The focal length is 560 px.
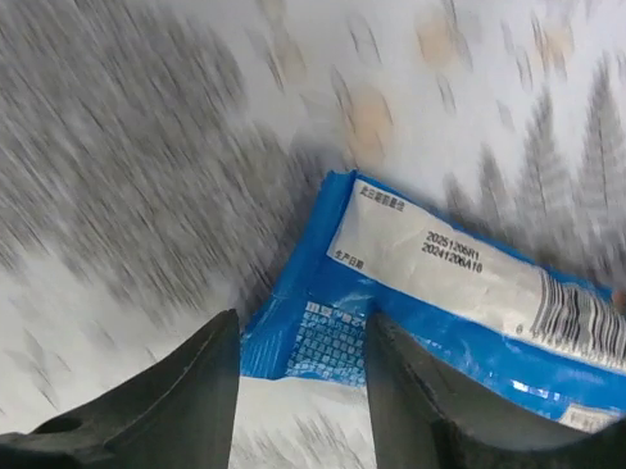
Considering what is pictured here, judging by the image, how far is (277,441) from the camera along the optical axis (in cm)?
17.1

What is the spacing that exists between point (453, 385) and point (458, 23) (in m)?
0.088

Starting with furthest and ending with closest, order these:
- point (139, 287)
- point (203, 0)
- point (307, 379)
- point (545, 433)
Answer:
point (307, 379), point (139, 287), point (203, 0), point (545, 433)

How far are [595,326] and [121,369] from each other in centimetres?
13.6

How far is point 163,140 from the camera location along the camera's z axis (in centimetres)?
12.9

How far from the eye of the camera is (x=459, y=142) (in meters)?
0.147

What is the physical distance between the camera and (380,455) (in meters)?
0.121

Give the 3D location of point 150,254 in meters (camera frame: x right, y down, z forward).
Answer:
(-0.041, 0.005, 0.139)

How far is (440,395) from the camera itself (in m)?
0.086

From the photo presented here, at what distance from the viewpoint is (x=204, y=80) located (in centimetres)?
12.6

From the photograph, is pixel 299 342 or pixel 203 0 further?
pixel 299 342

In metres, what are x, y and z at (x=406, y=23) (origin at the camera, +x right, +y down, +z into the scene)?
(0.022, -0.049, 0.132)

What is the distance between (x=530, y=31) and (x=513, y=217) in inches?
1.96

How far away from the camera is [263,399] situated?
6.43 inches

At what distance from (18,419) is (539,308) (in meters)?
0.147

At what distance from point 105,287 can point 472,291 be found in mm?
97

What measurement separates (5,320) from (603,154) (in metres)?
0.167

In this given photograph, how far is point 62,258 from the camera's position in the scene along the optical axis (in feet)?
0.439

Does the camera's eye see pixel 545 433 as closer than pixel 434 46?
Yes

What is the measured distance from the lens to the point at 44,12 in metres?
0.114

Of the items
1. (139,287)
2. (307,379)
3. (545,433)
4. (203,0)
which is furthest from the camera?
(307,379)

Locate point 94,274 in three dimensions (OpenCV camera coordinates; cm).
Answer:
(-5.5, 1.0, 13.7)

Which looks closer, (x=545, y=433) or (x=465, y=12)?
(x=545, y=433)
